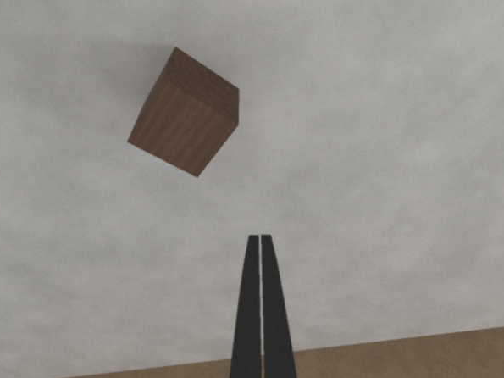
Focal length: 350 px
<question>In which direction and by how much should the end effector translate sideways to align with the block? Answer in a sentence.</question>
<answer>The lateral shift required before the jaws line up with the block is 0.040 meters left.</answer>
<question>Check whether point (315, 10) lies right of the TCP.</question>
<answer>Yes</answer>
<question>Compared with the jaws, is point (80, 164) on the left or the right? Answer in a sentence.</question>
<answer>The lateral correction needed for point (80, 164) is to the left.</answer>
